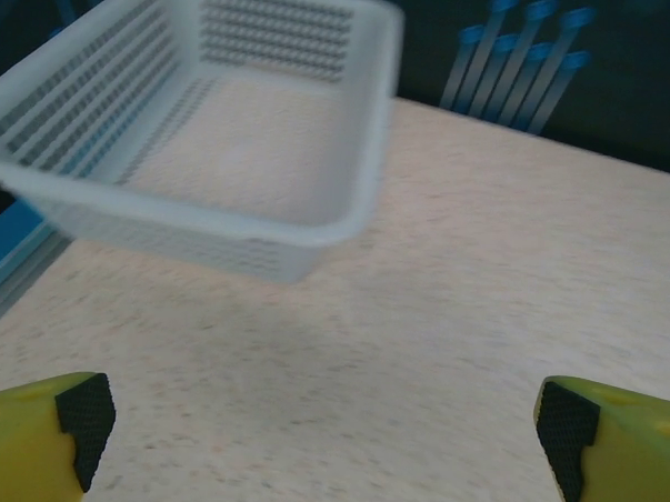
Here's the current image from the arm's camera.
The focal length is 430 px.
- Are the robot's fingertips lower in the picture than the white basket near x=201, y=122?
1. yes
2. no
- 1
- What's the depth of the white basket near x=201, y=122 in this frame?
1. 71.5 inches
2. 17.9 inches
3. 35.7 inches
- 2
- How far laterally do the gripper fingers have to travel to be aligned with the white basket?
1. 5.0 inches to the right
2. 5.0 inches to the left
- 2
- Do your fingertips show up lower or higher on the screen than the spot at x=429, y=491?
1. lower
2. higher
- 2
